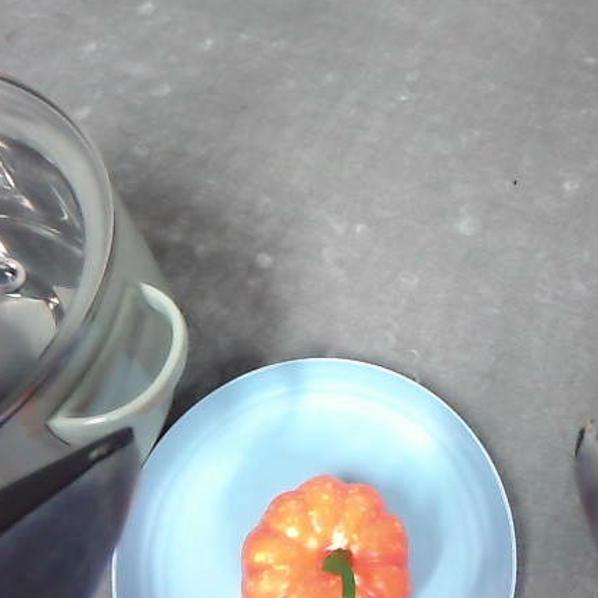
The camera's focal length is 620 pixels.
**Does the blue plate at 290,422 need to move down or up in the image so that it reaches the lid at 7,190?
A: down
B: up**
B

**Does the lid at 7,190 appear to the left or to the right of the blue plate at 290,422 in the frame?
A: left
B: right**
A

